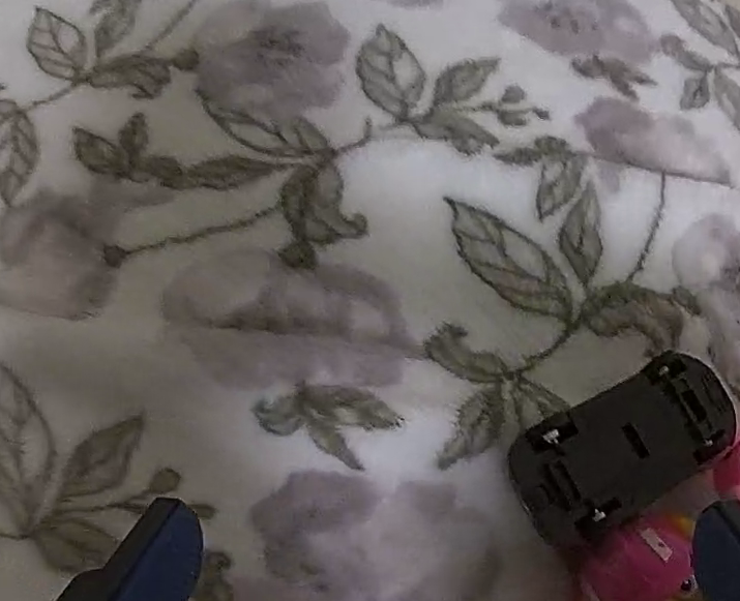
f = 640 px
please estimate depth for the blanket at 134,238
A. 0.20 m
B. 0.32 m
A.
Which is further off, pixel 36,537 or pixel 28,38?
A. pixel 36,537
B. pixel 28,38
B.
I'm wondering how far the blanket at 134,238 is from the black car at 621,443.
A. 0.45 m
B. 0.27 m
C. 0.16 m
C.
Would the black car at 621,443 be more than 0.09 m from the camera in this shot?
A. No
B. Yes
B.
